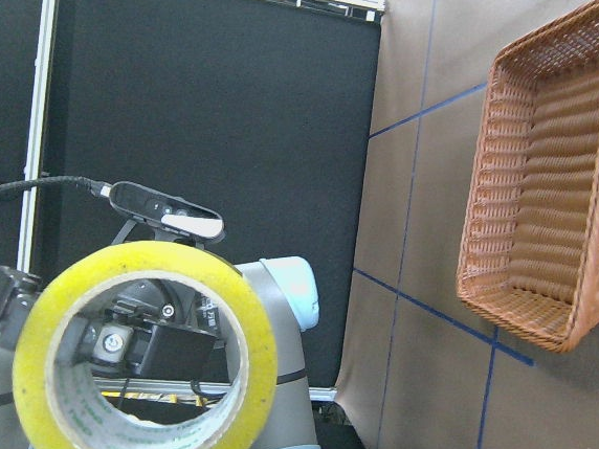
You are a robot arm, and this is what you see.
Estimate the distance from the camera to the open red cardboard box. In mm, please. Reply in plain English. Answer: I'd need a view that shows the open red cardboard box, and this one doesn't.
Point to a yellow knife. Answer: The camera can't see the yellow knife from here.
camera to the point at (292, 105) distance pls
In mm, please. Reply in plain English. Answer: Its depth is about 1419 mm.
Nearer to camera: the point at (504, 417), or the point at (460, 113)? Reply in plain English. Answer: Looks like the point at (504, 417).
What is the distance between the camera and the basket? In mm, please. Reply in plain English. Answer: It's 612 mm away.
